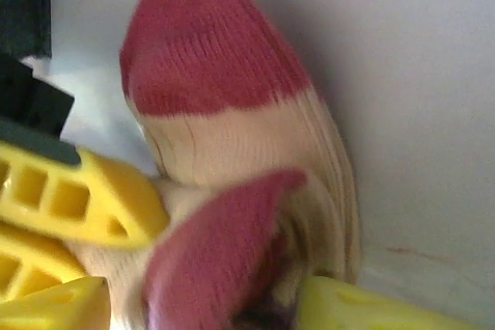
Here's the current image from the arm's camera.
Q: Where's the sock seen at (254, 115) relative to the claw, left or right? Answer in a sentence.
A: In the photo, the sock seen at (254, 115) is found to the right of the gripper.
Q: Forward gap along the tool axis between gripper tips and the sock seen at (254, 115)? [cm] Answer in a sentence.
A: In the gripper's forward direction, the gap from the tips to the sock seen at (254, 115) measures 2.2 cm.
